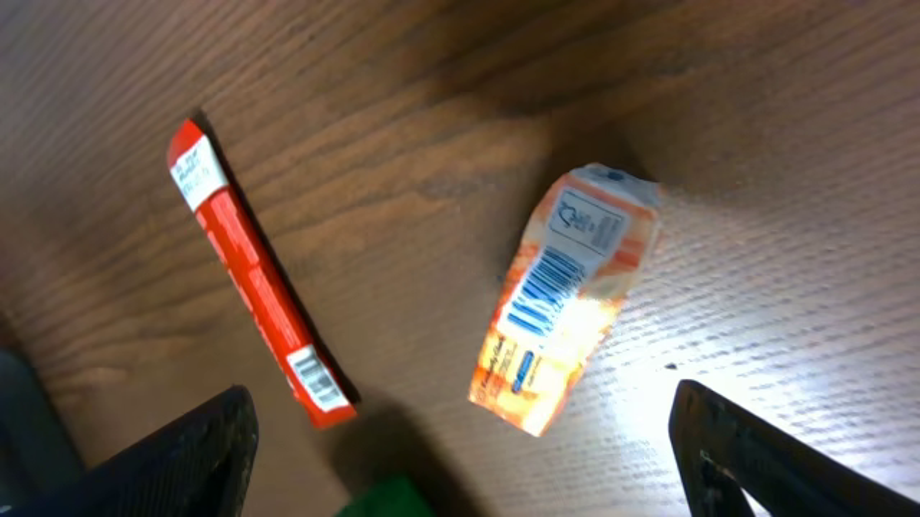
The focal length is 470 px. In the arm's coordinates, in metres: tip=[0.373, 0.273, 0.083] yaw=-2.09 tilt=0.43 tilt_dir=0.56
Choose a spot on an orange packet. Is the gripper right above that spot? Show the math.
Orange packet: at (592, 229)
Where the gripper would land: (509, 352)
Gap right in the picture ≈ 0.020 m
Gap up in the picture ≈ 0.037 m
Picture right, in the arm's axes = (cos(yaw), sin(yaw)) = (cos(-2.09), sin(-2.09)) = (-0.496, -0.868)
Picture up, in the arm's axes = (-sin(yaw), cos(yaw)) = (0.868, -0.496)
Move = gap right × picture right + gap up × picture up = 0.020 × (-0.496, -0.868) + 0.037 × (0.868, -0.496) = (0.022, -0.036) m
Goal = tip + move = (0.373, 0.273) + (0.022, -0.036) = (0.395, 0.237) m
Distance to move = √(0.022² + (-0.036)²) = 0.042 m
Lined up (within 0.02 m)? 0.042 ≥ 0.02, so no
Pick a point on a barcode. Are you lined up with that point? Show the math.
Barcode: at (554, 279)
Where the gripper would land: (509, 352)
Gap right in the picture ≈ 0.012 m
Gap up in the picture ≈ 0.023 m
Picture right, in the arm's axes = (cos(yaw), sin(yaw)) = (cos(-2.09), sin(-2.09)) = (-0.496, -0.868)
Picture up, in the arm's axes = (-sin(yaw), cos(yaw)) = (0.868, -0.496)
Move = gap right × picture right + gap up × picture up = 0.012 × (-0.496, -0.868) + 0.023 × (0.868, -0.496) = (0.014, -0.022) m
Goal = tip + move = (0.373, 0.273) + (0.014, -0.022) = (0.387, 0.251) m
Distance to move = √(0.014² + (-0.022)²) = 0.026 m
Lined up (within 0.02 m)? 0.026 ≥ 0.02, so no
